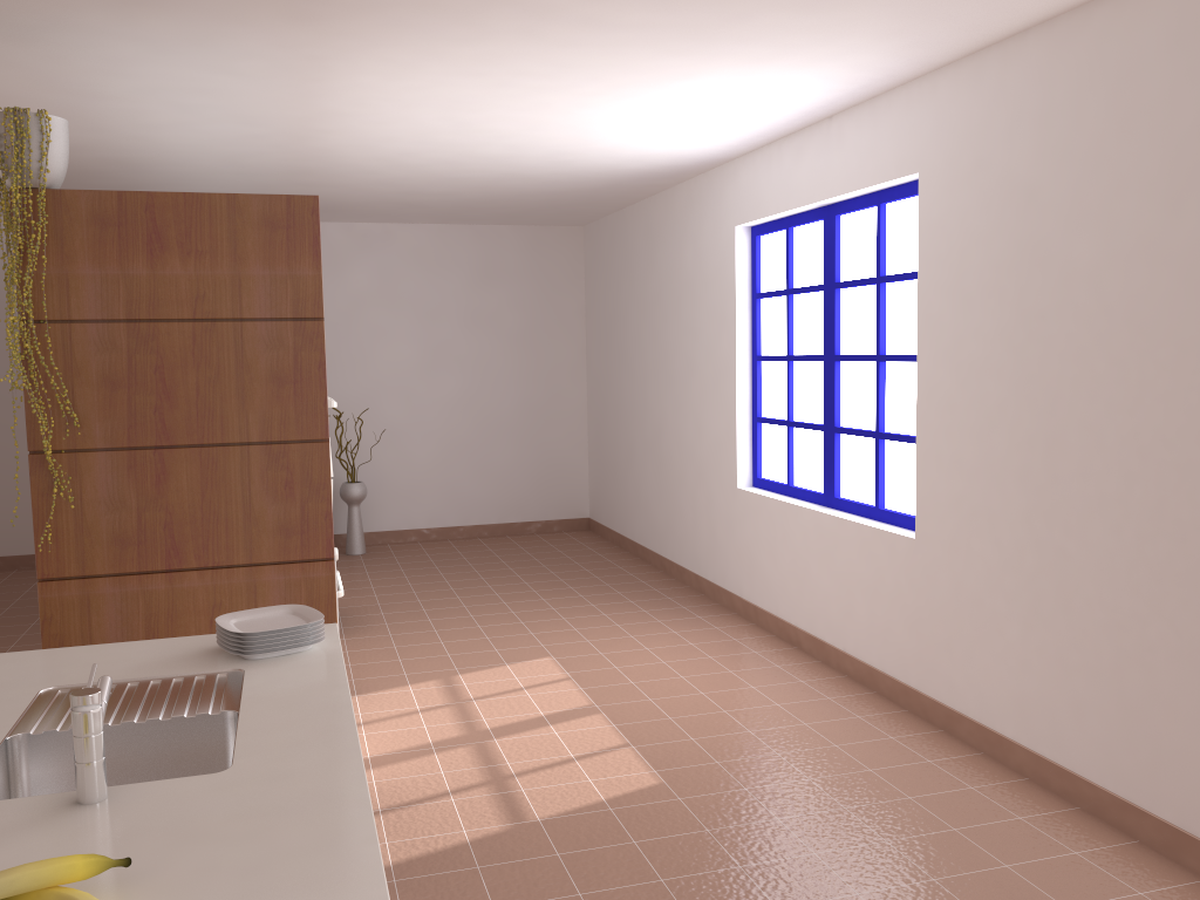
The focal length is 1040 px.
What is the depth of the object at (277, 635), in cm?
243.5
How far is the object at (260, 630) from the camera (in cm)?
243.4
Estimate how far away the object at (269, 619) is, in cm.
243.3
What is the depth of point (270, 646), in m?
2.428
